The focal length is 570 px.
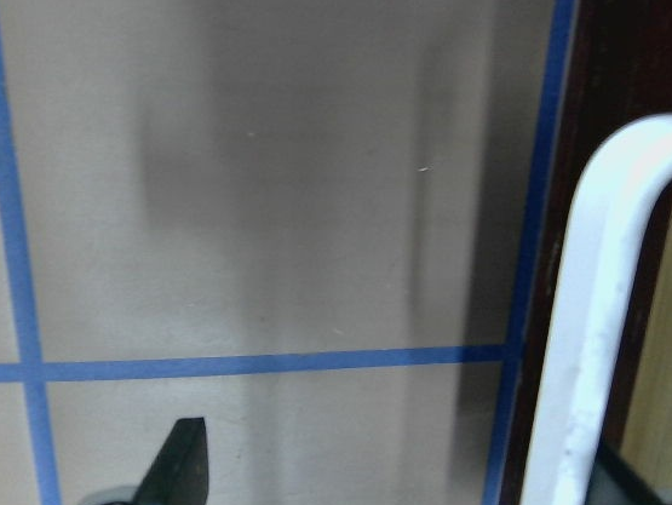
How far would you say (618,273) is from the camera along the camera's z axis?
5.47 inches

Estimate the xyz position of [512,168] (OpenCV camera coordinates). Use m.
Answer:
(0.086, -0.041, 0.278)

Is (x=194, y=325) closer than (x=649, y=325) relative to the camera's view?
No

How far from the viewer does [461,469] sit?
33.1cm

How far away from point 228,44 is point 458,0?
10.2 cm

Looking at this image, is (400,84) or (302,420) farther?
(302,420)

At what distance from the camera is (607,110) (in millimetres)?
240

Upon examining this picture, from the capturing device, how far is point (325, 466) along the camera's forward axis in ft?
1.029

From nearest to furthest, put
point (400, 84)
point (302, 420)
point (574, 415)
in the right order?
1. point (574, 415)
2. point (400, 84)
3. point (302, 420)

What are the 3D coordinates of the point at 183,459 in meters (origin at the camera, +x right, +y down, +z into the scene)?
(-0.031, 0.043, 0.117)

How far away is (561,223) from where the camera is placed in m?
0.272

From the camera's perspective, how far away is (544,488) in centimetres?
14.2

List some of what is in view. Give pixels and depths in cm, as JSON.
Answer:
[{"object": "white handle", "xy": [584, 321], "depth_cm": 14.1}]

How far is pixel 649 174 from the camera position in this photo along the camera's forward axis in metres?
0.139

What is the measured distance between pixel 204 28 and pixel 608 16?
0.550 ft

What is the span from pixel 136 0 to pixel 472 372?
243mm

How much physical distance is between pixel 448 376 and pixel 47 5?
0.838ft

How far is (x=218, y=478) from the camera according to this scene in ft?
0.991
